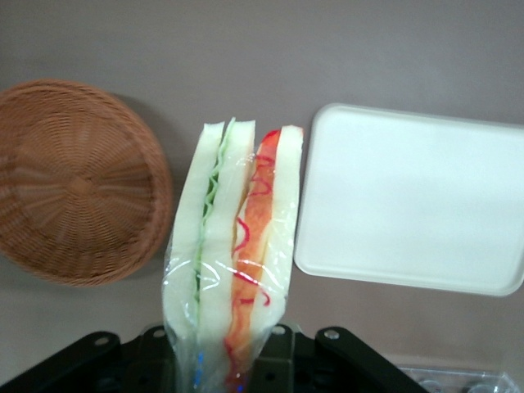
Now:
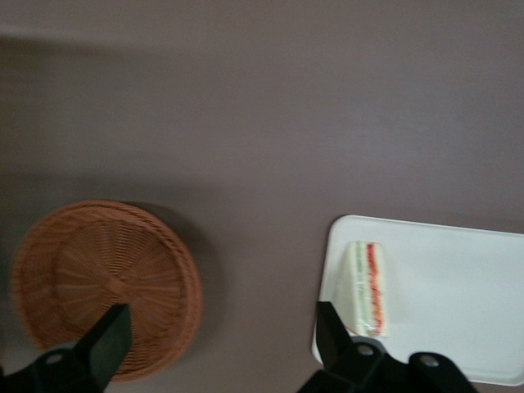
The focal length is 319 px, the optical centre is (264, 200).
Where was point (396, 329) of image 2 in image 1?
[383, 235]
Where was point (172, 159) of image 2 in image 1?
[135, 40]
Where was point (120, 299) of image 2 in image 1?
[85, 200]
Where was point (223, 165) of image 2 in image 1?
[194, 48]
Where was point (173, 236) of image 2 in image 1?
[137, 121]
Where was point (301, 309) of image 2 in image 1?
hidden
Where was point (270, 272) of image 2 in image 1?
hidden
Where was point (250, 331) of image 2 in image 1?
hidden
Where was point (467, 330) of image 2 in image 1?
[458, 235]
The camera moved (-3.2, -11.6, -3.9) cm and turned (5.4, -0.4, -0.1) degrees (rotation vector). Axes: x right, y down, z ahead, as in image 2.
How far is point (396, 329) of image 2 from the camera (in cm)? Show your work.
Match in image 1: (383, 235)
Lens distortion: small
With the camera's turn undone = (383, 235) rotated by (-5.4, 0.4, 0.1) degrees = (387, 266)
Disparity in y = 266 − 329 = -63 px
Pixels from centre = 266 − 200 = 66 px
Depth = (focal length × move down − pixels from centre × move ahead) / disparity = (319 × (-11.6) − 66 × (-3.9)) / (-63) = (-3700.4 − (-257.4)) / (-63) = -3443 / (-63) = 54.7 cm
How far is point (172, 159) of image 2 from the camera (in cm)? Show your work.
Match in image 1: (135, 40)
Lens distortion: small
With the camera's turn undone = (135, 40) rotated by (-5.4, 0.4, 0.1) degrees = (143, 76)
Disparity in y = 76 − 159 = -83 px
Pixels from centre = 76 − 200 = -124 px
Depth = (focal length × move down − pixels from centre × move ahead) / disparity = (319 × (-11.6) − (-124) × (-3.9)) / (-83) = (-3700.4 − 483.6) / (-83) = -4184 / (-83) = 50.4 cm
